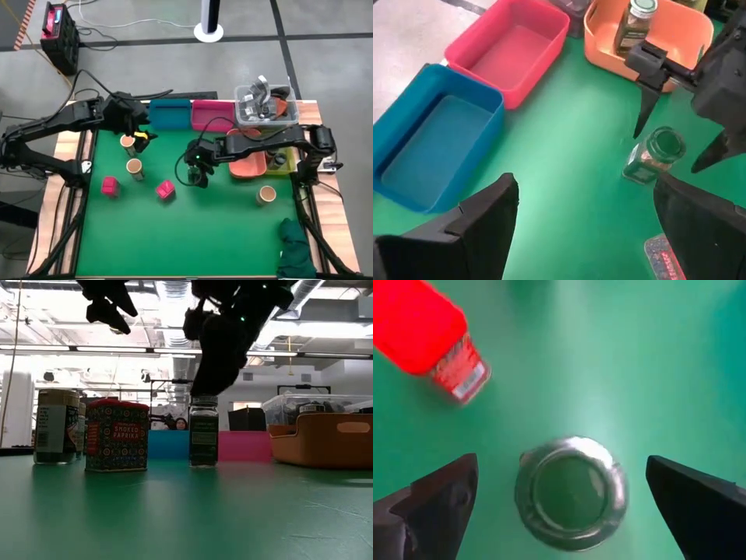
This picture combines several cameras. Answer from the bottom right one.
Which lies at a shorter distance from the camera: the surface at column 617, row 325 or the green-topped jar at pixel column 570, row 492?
The green-topped jar at pixel column 570, row 492.
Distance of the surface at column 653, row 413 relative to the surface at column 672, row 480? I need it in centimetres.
Approx. 14.1 cm.
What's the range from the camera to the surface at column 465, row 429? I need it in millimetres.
Approx. 211 mm.
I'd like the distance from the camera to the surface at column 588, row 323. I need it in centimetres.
Approx. 23.9 cm.
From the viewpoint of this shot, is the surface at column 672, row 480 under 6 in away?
Yes.
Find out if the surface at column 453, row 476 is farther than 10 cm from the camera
No.
